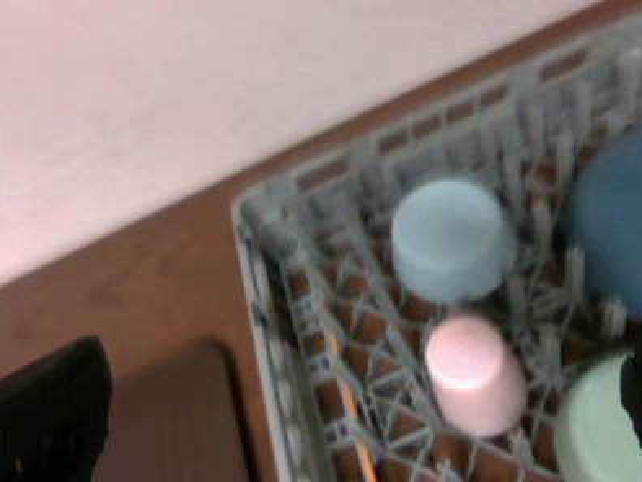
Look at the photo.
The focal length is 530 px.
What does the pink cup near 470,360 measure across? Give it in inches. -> Best guess: 2.5 in.
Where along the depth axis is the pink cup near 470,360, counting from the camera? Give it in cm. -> About 37.4 cm from the camera.
